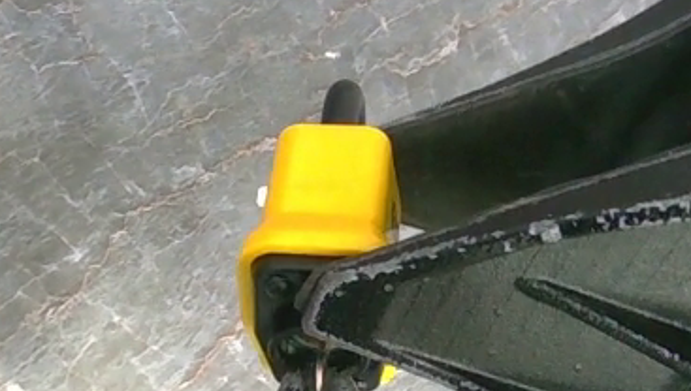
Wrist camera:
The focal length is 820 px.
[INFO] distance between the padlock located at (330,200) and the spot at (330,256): 0.5 in
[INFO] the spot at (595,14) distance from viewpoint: 15.1 in
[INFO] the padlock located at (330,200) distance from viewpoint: 5.8 in
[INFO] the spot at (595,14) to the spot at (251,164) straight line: 7.9 in
